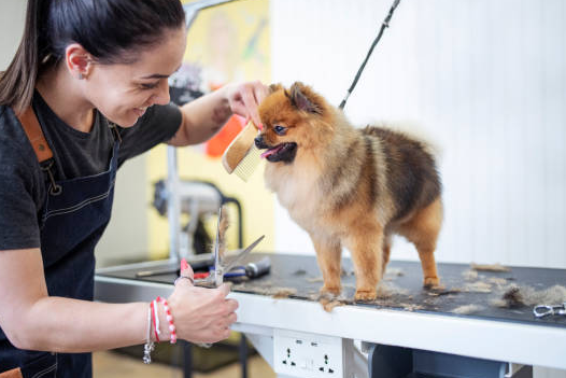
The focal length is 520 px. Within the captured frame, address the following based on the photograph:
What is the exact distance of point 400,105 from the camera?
1.65 metres

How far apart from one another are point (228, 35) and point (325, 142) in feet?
8.42

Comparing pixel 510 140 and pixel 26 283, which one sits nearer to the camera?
pixel 26 283

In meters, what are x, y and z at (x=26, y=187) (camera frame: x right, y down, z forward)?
(-0.41, 0.00, 0.83)

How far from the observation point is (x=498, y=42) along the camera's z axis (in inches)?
65.3

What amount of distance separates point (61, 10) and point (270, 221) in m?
2.43

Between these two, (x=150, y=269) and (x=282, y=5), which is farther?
(x=282, y=5)

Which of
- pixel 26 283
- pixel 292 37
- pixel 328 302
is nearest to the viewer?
pixel 26 283

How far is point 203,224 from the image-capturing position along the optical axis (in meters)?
3.11

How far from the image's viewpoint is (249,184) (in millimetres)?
3316

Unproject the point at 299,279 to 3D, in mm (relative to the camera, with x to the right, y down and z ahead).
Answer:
(41, 221, 1268)

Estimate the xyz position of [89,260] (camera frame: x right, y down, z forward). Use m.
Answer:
(-0.41, 0.15, 1.11)

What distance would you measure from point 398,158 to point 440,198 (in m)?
0.14

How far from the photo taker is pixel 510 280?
3.85ft

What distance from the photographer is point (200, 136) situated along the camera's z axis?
1.37 metres

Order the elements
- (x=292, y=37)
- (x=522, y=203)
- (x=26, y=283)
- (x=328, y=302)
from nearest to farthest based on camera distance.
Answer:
(x=26, y=283), (x=328, y=302), (x=522, y=203), (x=292, y=37)

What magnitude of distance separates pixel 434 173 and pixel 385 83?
635 millimetres

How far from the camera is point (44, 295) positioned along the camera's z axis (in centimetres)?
80

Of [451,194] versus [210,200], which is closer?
[451,194]

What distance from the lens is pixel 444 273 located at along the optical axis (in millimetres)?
1314

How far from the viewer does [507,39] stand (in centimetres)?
165

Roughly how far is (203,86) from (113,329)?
3.45ft

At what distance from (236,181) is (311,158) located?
95.3 inches
